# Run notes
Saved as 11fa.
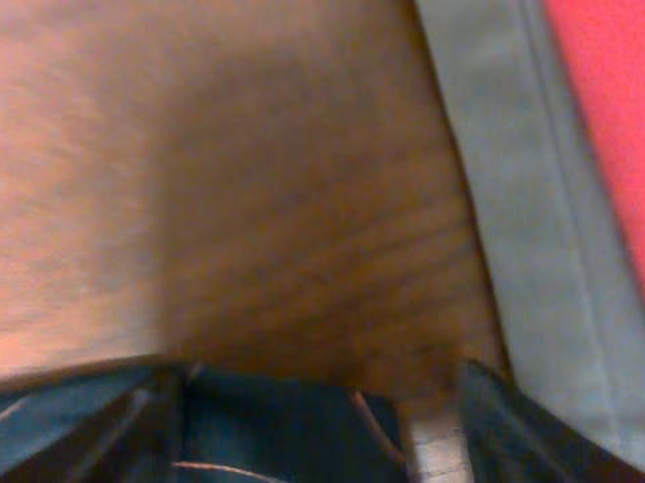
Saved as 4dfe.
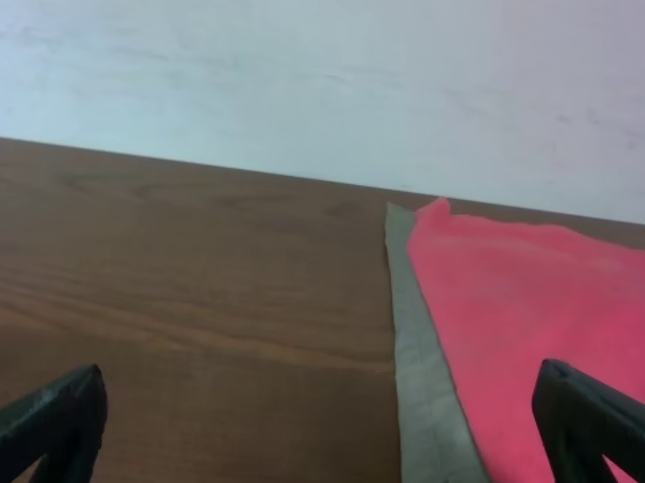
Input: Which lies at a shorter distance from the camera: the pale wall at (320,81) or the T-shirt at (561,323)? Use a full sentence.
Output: In this photo, of the pale wall at (320,81) and the T-shirt at (561,323), the one closer to the camera is the T-shirt.
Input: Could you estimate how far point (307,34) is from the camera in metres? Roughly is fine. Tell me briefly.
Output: The camera depth at point (307,34) is 0.53 metres.
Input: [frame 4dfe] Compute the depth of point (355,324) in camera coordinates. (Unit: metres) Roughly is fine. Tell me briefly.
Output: The distance from the camera to point (355,324) is 0.37 metres.
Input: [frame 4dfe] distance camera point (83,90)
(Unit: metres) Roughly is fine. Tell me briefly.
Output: The distance from the camera to point (83,90) is 0.58 metres.
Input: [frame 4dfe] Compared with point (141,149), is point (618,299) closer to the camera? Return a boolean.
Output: true
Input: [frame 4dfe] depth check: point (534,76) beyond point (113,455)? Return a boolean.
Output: true
